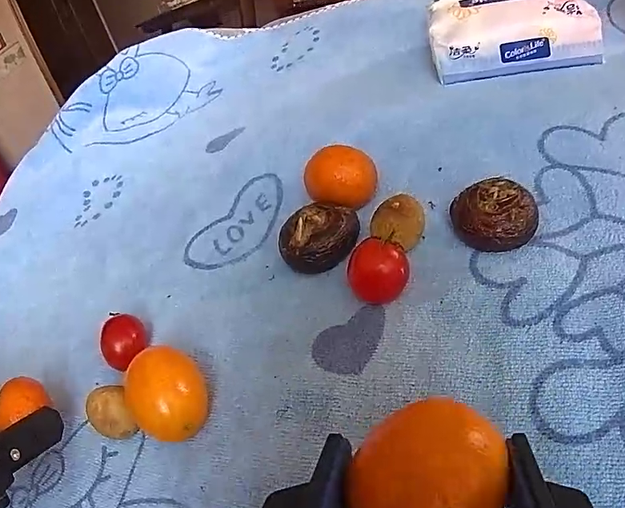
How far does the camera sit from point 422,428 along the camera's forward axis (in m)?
0.102

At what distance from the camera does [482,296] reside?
194mm

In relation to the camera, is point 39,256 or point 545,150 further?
point 39,256

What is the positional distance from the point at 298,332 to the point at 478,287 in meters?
0.081

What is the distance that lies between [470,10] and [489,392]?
283 millimetres

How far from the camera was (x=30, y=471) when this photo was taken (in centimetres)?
22.6

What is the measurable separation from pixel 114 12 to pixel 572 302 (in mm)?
5273

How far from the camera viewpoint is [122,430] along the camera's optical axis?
0.206 m

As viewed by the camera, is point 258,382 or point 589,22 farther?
point 589,22

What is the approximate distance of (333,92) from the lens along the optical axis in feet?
1.274

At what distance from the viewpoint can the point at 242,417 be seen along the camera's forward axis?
0.198 m

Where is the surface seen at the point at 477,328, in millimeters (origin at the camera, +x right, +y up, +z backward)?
(64, -29, -184)

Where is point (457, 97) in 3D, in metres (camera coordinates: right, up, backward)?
(0.095, 0.110, -0.319)

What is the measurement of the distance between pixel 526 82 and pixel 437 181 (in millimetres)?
124

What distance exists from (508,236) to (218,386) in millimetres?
144

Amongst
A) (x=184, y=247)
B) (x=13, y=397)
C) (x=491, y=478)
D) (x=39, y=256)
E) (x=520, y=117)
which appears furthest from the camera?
(x=39, y=256)

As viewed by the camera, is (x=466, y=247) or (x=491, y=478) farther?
(x=466, y=247)

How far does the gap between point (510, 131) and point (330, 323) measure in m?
0.156

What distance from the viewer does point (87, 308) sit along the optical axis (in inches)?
12.15

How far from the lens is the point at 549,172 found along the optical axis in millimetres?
232

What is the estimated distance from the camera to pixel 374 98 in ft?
1.164

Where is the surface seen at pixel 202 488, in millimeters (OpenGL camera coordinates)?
(-48, -91, -179)

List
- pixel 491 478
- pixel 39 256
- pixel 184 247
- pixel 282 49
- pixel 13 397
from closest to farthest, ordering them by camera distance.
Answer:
pixel 491 478
pixel 13 397
pixel 184 247
pixel 39 256
pixel 282 49
